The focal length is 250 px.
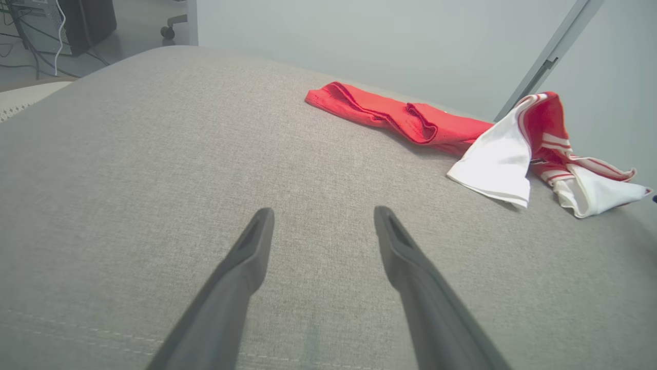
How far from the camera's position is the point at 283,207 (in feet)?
0.655

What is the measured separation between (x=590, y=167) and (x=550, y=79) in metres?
0.558

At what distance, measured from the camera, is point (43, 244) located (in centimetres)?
14.9

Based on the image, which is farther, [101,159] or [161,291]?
[101,159]

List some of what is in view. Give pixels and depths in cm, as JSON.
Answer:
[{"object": "pale grey wall", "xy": [359, 31], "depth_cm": 66.0}]

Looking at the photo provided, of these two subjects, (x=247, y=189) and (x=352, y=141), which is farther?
(x=352, y=141)

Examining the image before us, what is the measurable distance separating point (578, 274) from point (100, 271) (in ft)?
1.259

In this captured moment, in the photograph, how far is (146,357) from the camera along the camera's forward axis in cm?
13.4

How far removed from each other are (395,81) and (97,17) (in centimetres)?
144.5

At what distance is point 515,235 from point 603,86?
82.1 centimetres

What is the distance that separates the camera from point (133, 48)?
4.160 feet

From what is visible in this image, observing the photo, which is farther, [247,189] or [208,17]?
[208,17]

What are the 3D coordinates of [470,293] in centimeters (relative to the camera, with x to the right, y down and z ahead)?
(11.1, 8.8, 19.3)

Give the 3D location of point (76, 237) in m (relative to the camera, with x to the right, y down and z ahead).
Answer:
(-0.160, 0.038, 0.156)

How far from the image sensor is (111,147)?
207 mm

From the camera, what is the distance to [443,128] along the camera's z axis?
0.280 m

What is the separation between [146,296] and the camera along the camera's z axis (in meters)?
0.146

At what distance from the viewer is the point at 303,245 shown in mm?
185
